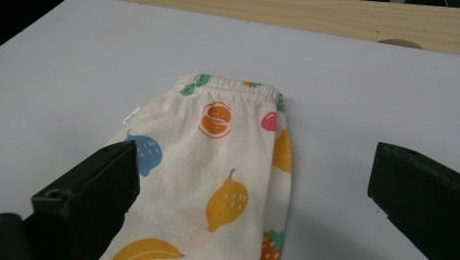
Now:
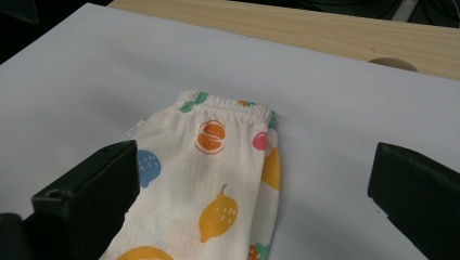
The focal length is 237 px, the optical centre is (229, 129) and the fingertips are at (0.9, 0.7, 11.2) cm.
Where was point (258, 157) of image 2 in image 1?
[268, 138]
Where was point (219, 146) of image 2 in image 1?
[225, 130]
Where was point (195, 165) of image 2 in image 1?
[200, 150]
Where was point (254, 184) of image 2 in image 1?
[265, 167]
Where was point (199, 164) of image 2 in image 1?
[203, 148]
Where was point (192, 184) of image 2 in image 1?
[197, 171]
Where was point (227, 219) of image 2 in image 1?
[237, 205]
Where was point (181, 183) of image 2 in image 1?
[185, 170]
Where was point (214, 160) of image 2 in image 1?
[219, 145]
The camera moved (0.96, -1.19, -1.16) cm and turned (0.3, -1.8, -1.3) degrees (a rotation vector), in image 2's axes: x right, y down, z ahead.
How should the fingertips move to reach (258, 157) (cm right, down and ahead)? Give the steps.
Same point in image 1: (268, 138)
Lens distortion: small
Corrected for the turn = (268, 138) rotated by (-0.3, 1.8, 1.3) degrees = (275, 140)
Disparity in x = 275 − 258 = 17 px
Pixels from centre = 275 − 229 = 46 px
Depth = (focal length × move right − pixels from centre × move ahead) ÷ disparity = (237 × 0.96 − 46 × (-1.16)) ÷ 17 = (227.52 − (-53.36)) ÷ 17 = 280.88 ÷ 17 = 16.5 cm
Right of the camera = (x − centre x) × depth ÷ focal length = (258 − 229) × 16.5 ÷ 237 = 2.0 cm
Down from the camera = (y − centre y) × depth ÷ focal length = (157 − 129) × 16.5 ÷ 237 = 1.9 cm
Offset = (right, down, depth) − fingertips = (2.0, 1.9, 16.5) − (0.9, 0.7, 11.2) = (1.1, 1.2, 5.3) cm
Between the fingers? no
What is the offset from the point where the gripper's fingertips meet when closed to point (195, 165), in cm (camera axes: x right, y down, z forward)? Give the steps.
Same point in image 1: (200, 150)
Lens distortion: small
Corrected for the turn = (200, 150) rotated by (-0.3, 1.8, 1.3) degrees = (207, 151)
Disparity in y = 151 − 165 = -14 px
Pixels from centre = 151 − 129 = 22 px
Depth = (focal length × move down − pixels from centre × move ahead) ÷ disparity = (237 × (-1.19) − 22 × (-1.16)) ÷ (-14) = (-282.03 − (-25.52)) ÷ (-14) = -256.51 ÷ (-14) = 18.3 cm
Right of the camera = (x − centre x) × depth ÷ focal length = (195 − 229) × 18.3 ÷ 237 = -2.6 cm
Down from the camera = (y − centre y) × depth ÷ focal length = (165 − 129) × 18.3 ÷ 237 = 2.8 cm
Offset = (right, down, depth) − fingertips = (-2.6, 2.8, 18.3) − (0.9, 0.7, 11.2) = (-3.5, 2.1, 7.1) cm
Between the fingers? no
